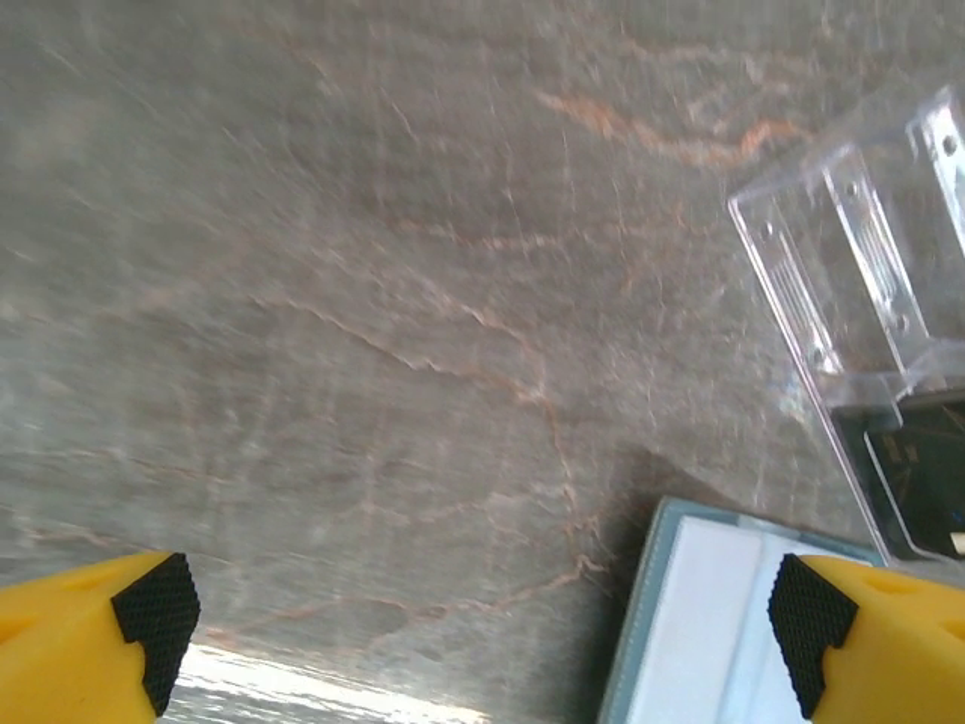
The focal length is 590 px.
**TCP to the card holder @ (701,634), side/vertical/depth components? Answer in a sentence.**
Your fingertips get to the card holder @ (701,634) if you move the hand 8.4 cm to the right, 12.0 cm down and 9.0 cm forward.

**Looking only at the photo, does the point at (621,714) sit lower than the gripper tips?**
Yes.

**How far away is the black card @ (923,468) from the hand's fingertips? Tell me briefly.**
Distance from the fingertips to the black card @ (923,468): 24.2 cm.

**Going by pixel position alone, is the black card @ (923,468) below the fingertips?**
No.

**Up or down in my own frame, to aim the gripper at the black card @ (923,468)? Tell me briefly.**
It's down in the gripper's frame.

